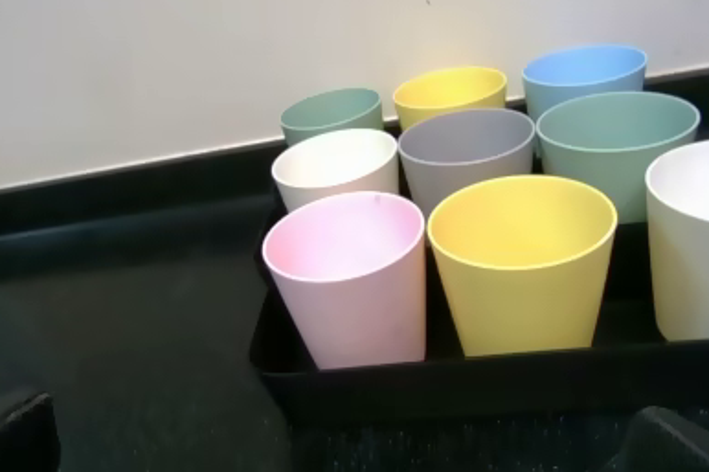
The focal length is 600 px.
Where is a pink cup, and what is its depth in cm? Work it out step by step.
Position in the image: (344, 245)
Opposite edges: (339, 195), (355, 365)
Size in pixels = √((355 − 339)² + (365 − 195)²) = 171 px
Real size ≈ 8.5 cm
Distance from the camera = focal length × real size ÷ size in pixels = 600 × 8.5 ÷ 171 = 29.8 cm
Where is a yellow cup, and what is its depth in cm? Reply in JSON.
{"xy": [518, 230], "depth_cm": 29.2}
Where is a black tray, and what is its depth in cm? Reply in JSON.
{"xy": [638, 371], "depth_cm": 24.2}
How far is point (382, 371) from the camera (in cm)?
25.7
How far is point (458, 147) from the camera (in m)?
0.374
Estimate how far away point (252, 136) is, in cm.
51.3
